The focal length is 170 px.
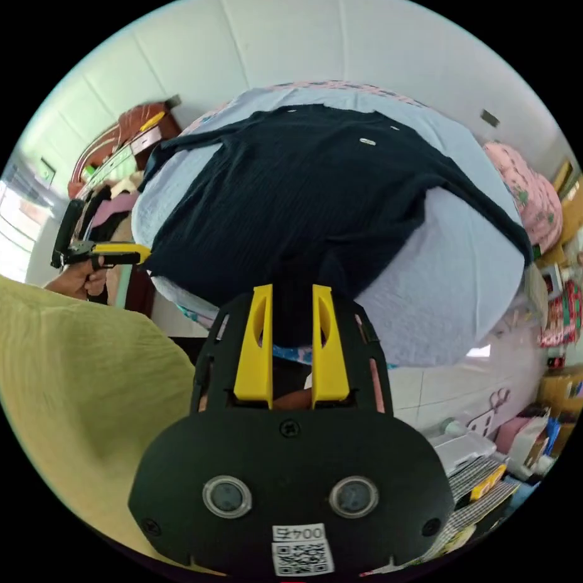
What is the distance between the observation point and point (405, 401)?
2.937ft

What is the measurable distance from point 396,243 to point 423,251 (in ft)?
0.19

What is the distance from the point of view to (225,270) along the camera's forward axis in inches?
10.40

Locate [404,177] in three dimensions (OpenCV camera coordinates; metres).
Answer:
(0.237, -0.243, 0.276)

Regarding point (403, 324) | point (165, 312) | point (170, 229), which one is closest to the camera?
point (403, 324)

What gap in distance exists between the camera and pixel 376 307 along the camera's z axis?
23.0 cm

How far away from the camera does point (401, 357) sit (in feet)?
0.68

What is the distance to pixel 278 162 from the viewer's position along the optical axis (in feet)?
1.06

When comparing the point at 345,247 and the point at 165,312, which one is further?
the point at 165,312

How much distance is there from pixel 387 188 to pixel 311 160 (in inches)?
6.56

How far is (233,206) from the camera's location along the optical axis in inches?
11.92

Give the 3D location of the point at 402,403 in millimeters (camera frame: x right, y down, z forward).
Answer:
(759, 759, 895)

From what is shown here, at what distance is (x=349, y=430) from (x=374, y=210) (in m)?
0.31

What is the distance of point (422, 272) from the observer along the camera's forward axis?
23.3 centimetres

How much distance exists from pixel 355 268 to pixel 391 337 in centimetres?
11.1

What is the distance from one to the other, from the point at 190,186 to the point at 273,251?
12.54 inches

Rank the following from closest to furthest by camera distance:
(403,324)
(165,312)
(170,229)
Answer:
(403,324)
(170,229)
(165,312)

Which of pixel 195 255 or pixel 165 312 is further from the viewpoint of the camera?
pixel 165 312

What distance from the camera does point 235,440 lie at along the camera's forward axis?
0.132 feet

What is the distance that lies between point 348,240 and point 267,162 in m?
0.27

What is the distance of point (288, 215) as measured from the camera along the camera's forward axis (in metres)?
0.28

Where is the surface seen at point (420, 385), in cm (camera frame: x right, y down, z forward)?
(90.0, 64.9, 90.2)

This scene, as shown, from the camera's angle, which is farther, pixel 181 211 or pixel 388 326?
pixel 181 211
